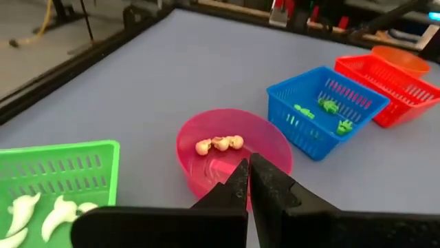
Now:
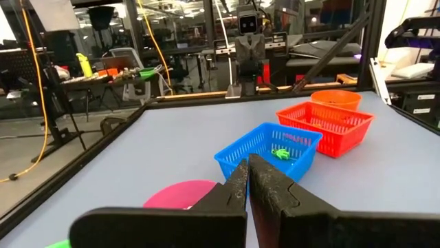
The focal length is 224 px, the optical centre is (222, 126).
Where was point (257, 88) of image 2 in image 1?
[308, 21]
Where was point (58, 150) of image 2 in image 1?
[62, 27]
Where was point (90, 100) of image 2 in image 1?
out of view
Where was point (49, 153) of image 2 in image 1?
[52, 27]
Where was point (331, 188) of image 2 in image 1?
[376, 159]
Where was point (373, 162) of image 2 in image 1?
[424, 144]
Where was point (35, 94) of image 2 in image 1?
out of view
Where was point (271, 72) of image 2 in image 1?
[323, 6]
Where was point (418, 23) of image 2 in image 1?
out of view
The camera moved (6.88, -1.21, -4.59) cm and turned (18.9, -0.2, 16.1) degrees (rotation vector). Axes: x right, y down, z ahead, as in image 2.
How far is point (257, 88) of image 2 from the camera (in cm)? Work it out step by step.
Same point in image 1: (308, 21)
Lens distortion: small
Without the rotation = (308, 21) rotated by (-18.9, 0.2, -16.1) degrees = (281, 84)
Parallax in x = 281 - 257 = 24 px
Pixels from centre = 281 - 222 = 59 px
Depth = (focal length * move right - pixels from centre * move ahead) / parallax = (224 * 6.88 - 59 * (-4.59)) / 24 = (1541.12 - (-270.81)) / 24 = 1811.93 / 24 = 75.5 cm
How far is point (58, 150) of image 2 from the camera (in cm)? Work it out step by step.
Same point in image 1: (62, 27)
Lens distortion: small
Without the rotation = (62, 27) rotated by (-18.9, 0.2, -16.1) degrees = (62, 150)
Parallax in x = 62 - 58 = 4 px, too small to triangulate
Depth by eye: about 255.2 cm
